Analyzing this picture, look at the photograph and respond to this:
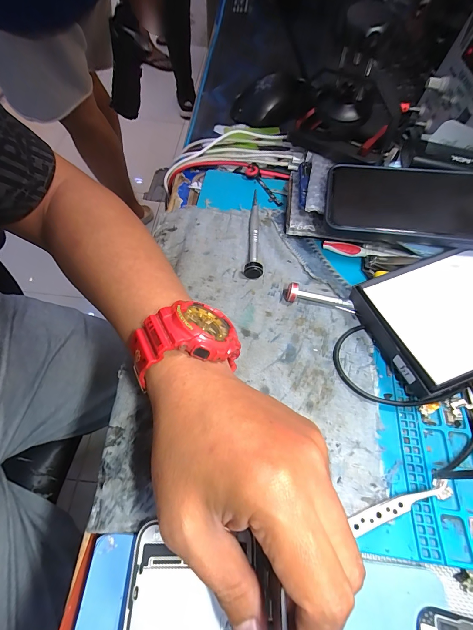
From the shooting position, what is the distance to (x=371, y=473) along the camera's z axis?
213 mm

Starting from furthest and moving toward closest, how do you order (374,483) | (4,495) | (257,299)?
(4,495)
(257,299)
(374,483)

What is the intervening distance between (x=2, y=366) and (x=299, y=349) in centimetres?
39.6

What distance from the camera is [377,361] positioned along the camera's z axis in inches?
10.04

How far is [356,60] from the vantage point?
0.287 m

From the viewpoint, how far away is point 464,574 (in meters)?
0.190

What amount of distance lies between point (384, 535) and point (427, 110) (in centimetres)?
47.7

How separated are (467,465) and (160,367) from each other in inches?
8.81

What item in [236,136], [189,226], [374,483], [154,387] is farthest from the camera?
[236,136]

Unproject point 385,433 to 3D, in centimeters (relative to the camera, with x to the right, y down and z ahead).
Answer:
(11.0, 8.7, 22.3)

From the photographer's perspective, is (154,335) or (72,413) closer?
(154,335)

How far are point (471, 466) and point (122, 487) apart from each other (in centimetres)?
24.1

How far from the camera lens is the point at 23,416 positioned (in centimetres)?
43.3

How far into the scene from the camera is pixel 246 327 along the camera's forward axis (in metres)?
0.265

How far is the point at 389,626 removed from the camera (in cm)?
17.3

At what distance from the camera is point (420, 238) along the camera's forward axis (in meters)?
0.267

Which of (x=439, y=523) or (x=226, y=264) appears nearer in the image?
(x=439, y=523)

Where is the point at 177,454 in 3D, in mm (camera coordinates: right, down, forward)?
(-28, 67, 146)

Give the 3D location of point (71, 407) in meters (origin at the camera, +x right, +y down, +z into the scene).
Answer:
(-0.251, 0.140, 0.461)

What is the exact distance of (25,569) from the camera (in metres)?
0.386

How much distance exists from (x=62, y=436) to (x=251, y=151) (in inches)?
20.00

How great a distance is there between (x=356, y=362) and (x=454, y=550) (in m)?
0.130

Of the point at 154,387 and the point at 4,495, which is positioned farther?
the point at 4,495
